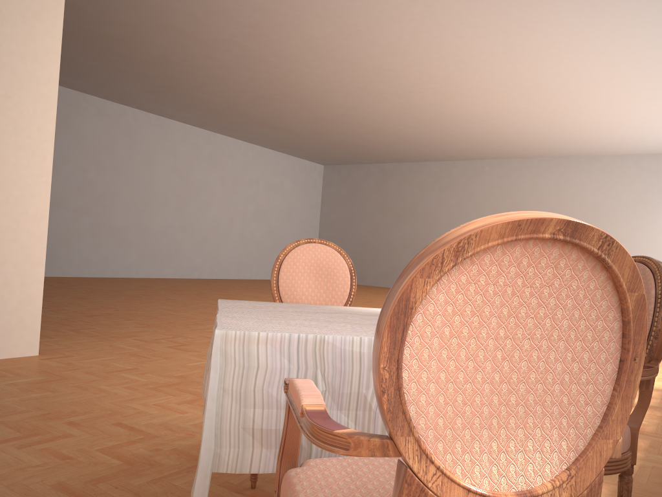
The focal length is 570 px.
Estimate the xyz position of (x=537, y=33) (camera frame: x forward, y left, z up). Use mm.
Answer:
(7613, -2743, 2939)

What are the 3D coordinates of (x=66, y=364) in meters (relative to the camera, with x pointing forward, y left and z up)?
(3.86, 1.78, -0.73)

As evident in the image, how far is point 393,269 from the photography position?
1826 centimetres

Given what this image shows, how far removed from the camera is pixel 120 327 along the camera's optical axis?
5.72 m

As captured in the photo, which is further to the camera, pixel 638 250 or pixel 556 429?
pixel 638 250

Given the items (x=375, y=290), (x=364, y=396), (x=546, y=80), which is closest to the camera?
(x=364, y=396)

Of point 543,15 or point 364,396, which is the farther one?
point 543,15

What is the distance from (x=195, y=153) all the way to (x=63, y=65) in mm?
4841

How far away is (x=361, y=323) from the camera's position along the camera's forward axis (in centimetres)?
157

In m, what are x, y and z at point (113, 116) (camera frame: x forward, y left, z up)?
(13.08, 4.96, 3.16)

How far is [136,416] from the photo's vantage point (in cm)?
282

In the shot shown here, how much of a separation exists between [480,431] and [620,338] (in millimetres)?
239

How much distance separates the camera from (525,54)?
8372mm

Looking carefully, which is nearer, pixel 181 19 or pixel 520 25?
pixel 520 25

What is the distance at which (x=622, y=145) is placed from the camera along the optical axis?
13699 millimetres

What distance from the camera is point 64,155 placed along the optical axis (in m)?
12.2

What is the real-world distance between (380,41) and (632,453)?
7.55 metres

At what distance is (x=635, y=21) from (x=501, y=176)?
949cm

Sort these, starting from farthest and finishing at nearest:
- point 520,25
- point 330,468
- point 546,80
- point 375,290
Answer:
point 375,290
point 546,80
point 520,25
point 330,468

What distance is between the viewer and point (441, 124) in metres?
12.9

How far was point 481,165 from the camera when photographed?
16.8 metres

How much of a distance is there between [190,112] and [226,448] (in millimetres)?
13264

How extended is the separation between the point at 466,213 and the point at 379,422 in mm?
16238
